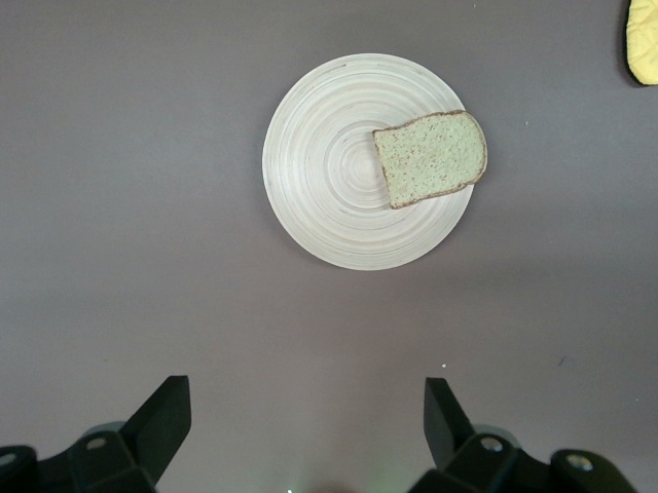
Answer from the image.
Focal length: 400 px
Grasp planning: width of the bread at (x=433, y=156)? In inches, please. 5.6 in
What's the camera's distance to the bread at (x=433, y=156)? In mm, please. 553 mm
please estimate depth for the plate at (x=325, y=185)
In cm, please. 60.4 cm
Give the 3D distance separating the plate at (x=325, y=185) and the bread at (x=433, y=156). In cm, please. 16.2 cm
